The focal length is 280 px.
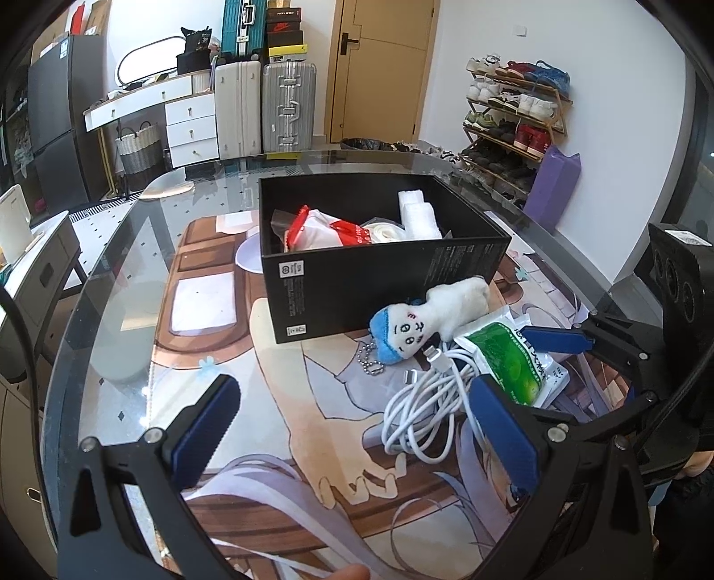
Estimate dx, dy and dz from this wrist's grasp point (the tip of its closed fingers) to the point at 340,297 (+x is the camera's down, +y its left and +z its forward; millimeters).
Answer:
(-34, 9, 38)

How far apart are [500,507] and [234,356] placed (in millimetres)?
199

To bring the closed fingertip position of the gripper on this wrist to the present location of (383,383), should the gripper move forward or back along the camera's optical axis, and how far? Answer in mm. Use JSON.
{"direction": "forward", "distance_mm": 40}

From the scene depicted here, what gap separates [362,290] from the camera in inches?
6.69

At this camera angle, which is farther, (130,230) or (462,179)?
(462,179)

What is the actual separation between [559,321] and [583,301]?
4.22 inches

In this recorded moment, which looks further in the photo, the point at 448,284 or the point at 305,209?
the point at 305,209

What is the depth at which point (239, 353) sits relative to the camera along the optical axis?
173 millimetres

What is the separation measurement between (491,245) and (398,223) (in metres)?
0.122

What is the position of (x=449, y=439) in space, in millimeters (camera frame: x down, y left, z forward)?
(85, -56, 141)

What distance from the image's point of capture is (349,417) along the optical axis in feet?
0.498

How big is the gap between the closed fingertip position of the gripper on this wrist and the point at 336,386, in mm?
43

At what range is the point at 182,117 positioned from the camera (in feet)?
3.964

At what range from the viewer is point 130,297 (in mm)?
198

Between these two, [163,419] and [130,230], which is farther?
[130,230]

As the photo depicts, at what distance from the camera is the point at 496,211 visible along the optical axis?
0.409 metres

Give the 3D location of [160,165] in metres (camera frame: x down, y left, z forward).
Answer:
(-0.939, 1.395, 1.421)

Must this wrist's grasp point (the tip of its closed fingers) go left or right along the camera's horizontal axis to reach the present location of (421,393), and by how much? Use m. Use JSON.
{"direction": "right", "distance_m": 0.036}

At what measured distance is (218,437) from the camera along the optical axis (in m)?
0.085

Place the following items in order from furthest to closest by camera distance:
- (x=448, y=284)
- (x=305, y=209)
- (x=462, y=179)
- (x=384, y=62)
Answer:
(x=384, y=62)
(x=462, y=179)
(x=305, y=209)
(x=448, y=284)

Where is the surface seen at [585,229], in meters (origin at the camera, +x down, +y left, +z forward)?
(-0.377, -1.298, 1.107)

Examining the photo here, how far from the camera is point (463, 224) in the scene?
8.98 inches

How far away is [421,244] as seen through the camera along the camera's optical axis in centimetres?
15.8

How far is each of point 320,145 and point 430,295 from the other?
228.9 centimetres

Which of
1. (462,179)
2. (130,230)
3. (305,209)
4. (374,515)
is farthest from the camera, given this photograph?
(462,179)

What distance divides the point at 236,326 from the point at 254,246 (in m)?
0.102

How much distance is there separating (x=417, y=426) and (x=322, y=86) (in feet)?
7.984
